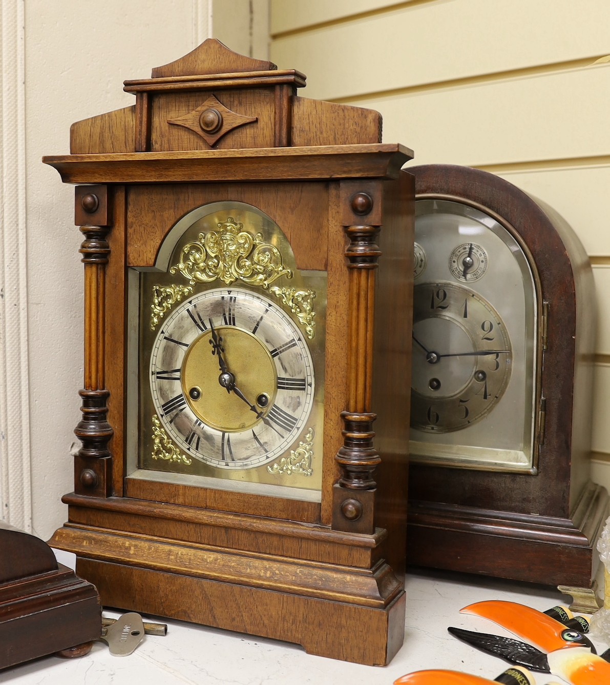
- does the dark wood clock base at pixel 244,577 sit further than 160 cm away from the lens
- no
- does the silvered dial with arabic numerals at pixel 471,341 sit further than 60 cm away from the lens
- yes
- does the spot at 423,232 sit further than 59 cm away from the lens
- yes
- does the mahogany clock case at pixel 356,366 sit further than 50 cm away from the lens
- yes
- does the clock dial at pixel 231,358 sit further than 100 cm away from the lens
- no
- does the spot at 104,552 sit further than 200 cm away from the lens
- no
